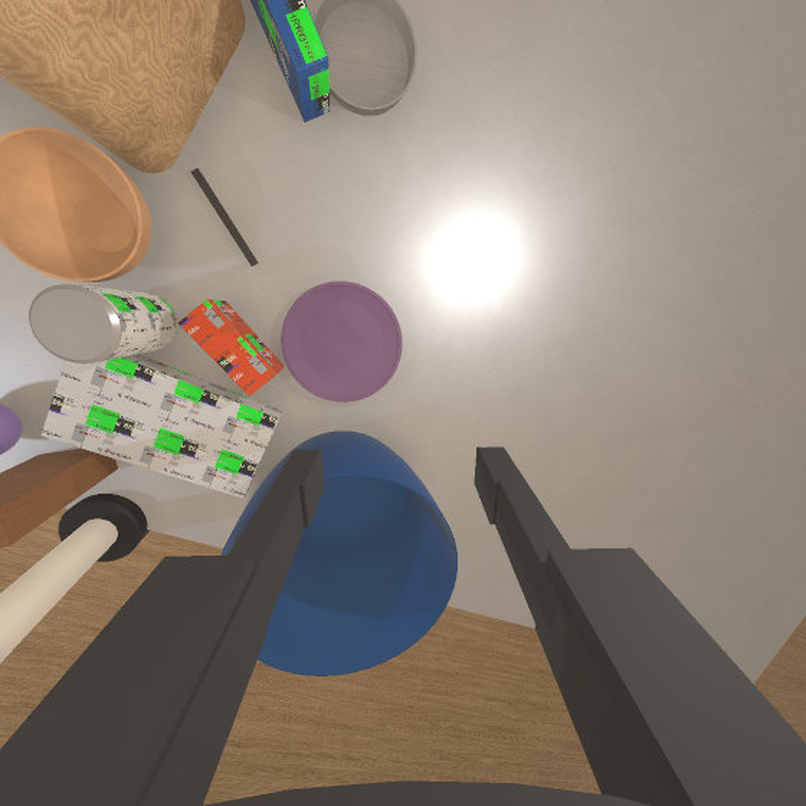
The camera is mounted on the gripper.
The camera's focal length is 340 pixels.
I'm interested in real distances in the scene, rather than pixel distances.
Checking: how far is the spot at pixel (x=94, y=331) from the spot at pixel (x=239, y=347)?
11.6 cm.
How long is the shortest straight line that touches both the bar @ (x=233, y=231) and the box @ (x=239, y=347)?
5.2 cm.
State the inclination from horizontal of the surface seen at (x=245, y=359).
0 deg.
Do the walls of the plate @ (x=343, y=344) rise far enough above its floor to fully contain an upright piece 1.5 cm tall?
No.
